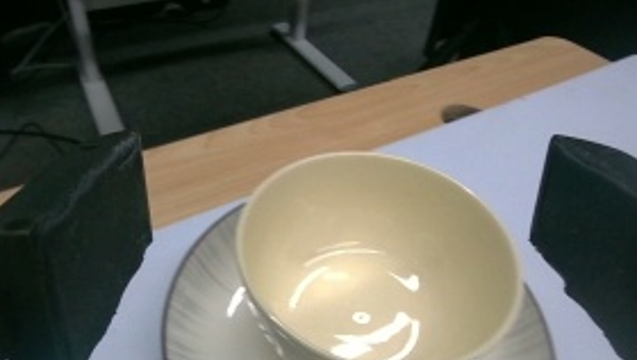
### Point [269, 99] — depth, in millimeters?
1609 mm

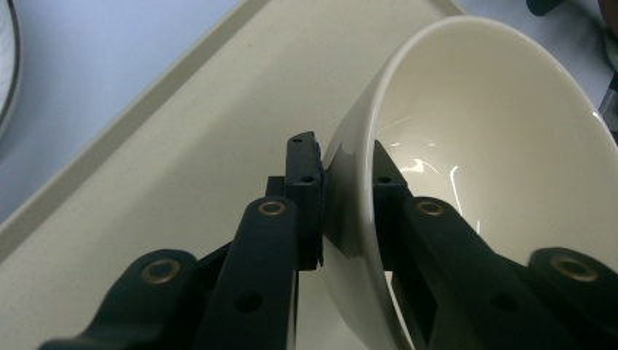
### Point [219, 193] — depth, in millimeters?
179 mm

